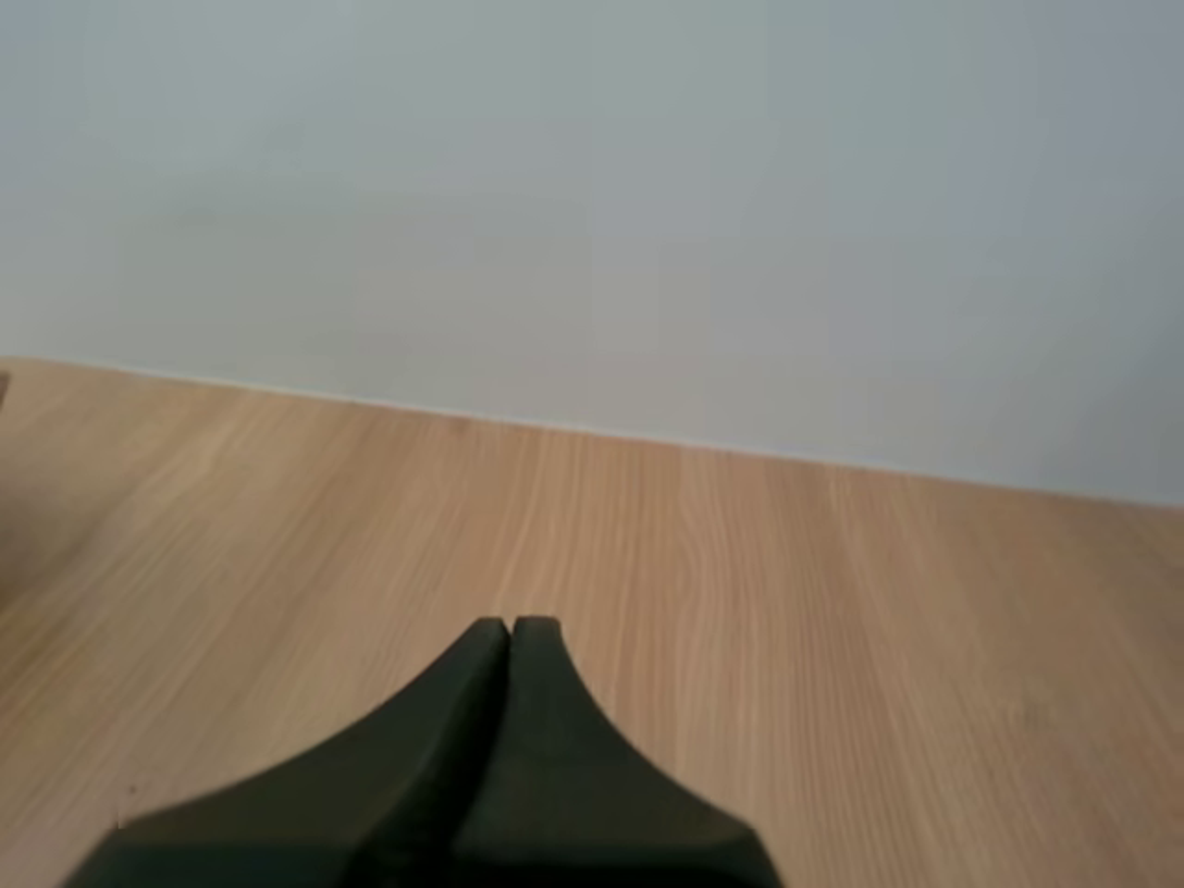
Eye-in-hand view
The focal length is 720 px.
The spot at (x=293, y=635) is 0.0 cm above the table.
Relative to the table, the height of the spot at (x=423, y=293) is 7.4 cm.
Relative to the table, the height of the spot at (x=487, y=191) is 13.2 cm.
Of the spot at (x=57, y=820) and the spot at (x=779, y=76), the spot at (x=779, y=76) is higher.
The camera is 23.2 cm above the table.
